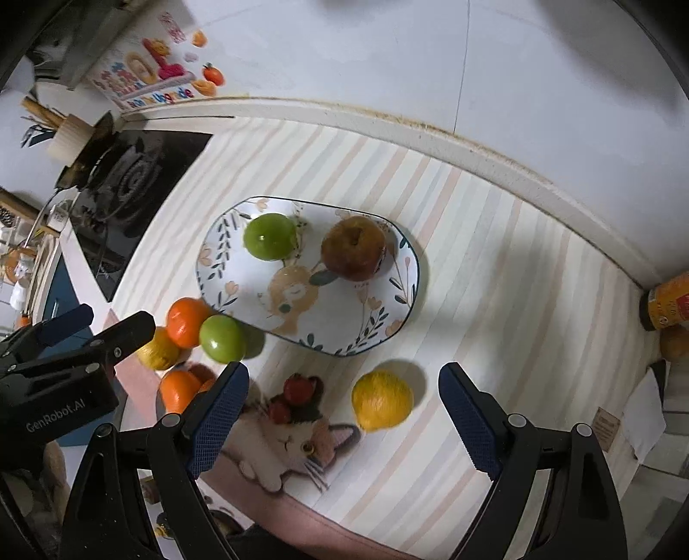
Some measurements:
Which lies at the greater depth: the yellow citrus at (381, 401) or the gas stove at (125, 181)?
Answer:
gas stove
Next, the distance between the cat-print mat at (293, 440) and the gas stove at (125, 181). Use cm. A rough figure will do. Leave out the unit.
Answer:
65
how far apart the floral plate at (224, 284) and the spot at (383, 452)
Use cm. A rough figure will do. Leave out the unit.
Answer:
27
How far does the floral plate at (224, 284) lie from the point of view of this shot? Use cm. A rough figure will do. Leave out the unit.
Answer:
32
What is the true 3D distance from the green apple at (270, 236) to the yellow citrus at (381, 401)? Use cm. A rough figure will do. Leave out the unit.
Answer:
20
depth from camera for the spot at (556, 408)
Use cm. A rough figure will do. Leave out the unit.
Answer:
22
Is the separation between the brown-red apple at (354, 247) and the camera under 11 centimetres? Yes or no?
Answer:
no
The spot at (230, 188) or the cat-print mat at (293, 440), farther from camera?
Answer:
spot at (230, 188)
